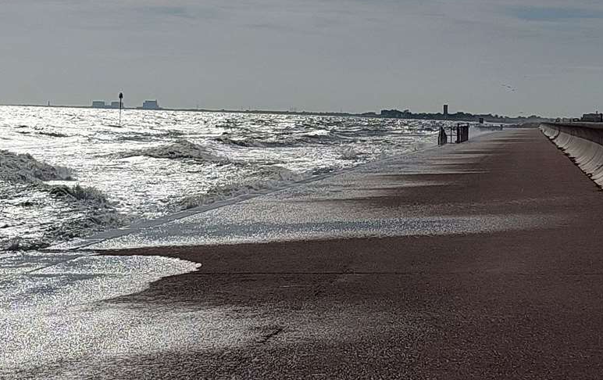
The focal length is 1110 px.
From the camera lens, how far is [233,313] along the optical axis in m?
9.49

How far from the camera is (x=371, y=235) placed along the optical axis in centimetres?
1569

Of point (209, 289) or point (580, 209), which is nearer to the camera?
point (209, 289)

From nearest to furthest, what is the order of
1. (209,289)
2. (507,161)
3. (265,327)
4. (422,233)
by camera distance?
1. (265,327)
2. (209,289)
3. (422,233)
4. (507,161)

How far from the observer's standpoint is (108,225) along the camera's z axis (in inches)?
819

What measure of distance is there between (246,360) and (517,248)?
22.7 feet

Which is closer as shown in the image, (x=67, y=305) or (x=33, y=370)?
(x=33, y=370)

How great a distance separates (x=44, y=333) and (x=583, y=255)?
6.75 meters

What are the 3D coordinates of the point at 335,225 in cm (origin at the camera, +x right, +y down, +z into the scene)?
(52, 54, 1731)

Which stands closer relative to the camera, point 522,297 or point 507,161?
point 522,297

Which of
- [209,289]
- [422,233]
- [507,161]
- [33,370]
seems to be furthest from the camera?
[507,161]

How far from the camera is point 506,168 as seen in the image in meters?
35.1

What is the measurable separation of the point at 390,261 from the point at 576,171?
21924 mm

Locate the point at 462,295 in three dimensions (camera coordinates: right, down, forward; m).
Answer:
(1.45, 0.95, 10.25)

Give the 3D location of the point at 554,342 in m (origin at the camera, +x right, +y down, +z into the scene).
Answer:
(1.79, 1.07, 8.13)

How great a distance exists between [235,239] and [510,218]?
485 centimetres

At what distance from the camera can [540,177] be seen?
29978mm

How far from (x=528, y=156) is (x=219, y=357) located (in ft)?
129

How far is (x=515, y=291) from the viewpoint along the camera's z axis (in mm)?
10461

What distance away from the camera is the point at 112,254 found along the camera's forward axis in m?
14.0

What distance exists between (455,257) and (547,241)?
1.96 meters

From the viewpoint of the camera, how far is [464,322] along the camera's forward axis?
8.92 meters

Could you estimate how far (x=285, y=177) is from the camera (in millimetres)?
36099
